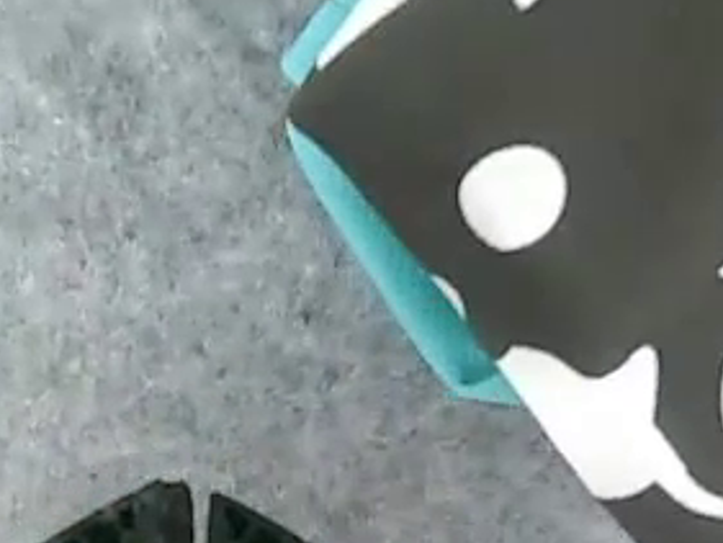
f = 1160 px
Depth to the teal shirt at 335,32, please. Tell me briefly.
13.9cm from the camera.
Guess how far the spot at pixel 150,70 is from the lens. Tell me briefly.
I'd say 17.9cm.
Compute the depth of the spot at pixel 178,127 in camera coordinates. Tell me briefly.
About 18.3cm.
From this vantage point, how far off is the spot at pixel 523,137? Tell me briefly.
Depth: 11.9cm.
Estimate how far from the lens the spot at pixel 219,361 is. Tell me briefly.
Somewhere near 20.4cm.
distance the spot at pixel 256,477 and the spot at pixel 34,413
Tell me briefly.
Approximately 4.3cm.
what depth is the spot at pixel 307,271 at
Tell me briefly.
About 19.5cm.
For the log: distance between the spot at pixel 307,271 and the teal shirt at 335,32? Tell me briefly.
Looks like 6.3cm.
